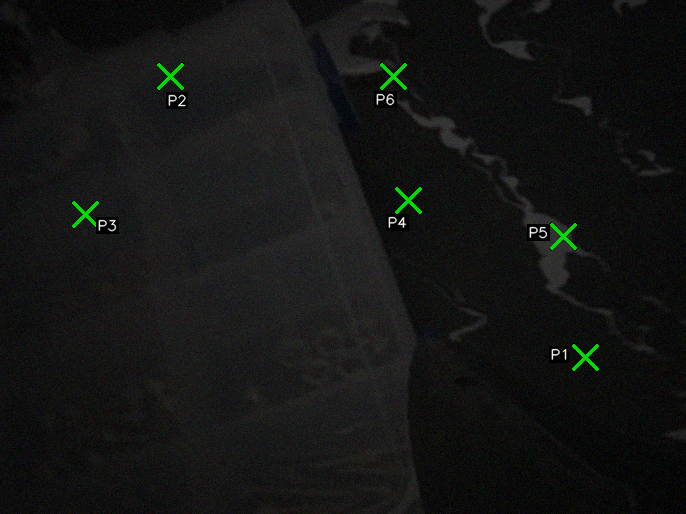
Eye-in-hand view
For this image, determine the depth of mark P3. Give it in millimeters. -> Approx. 346 mm
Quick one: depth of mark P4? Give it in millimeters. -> Approx. 356 mm
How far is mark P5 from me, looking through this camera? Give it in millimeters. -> Approx. 332 mm
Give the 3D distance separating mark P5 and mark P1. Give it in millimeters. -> Approx. 41 mm
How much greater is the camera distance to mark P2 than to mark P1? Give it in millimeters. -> Approx. 50 mm
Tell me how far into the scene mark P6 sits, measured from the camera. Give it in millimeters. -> Approx. 385 mm
